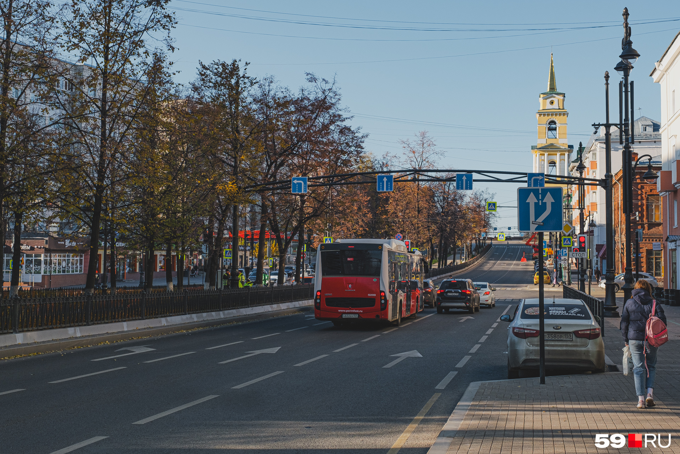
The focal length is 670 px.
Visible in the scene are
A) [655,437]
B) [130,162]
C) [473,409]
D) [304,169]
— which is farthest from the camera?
[304,169]

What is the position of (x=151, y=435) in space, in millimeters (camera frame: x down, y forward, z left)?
(2349, 7562, 2121)

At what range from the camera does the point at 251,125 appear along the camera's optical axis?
32250 mm

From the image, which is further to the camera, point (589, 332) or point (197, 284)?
point (197, 284)

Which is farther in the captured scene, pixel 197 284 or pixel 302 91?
pixel 197 284

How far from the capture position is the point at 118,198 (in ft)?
85.2

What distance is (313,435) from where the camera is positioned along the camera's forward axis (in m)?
7.64

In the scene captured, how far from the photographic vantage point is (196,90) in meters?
33.9

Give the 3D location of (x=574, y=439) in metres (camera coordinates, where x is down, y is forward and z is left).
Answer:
(2.19, 6.93, -2.42)

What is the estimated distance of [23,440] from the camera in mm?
7336

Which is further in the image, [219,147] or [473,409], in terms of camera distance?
[219,147]

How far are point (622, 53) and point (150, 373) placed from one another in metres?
19.6

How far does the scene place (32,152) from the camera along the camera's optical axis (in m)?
19.2

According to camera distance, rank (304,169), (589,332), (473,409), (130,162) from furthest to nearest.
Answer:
(304,169) → (130,162) → (589,332) → (473,409)

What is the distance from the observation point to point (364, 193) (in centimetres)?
5966

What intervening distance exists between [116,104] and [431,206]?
56.8 m

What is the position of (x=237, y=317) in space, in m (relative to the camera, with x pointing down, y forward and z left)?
(3.65, 27.16, 4.16)

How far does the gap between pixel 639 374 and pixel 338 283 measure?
49.2 ft

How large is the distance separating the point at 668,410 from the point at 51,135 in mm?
18747

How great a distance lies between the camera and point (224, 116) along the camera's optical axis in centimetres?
3145

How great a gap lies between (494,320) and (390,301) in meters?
6.85

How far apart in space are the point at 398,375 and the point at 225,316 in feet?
49.9

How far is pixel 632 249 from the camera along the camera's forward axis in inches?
2576
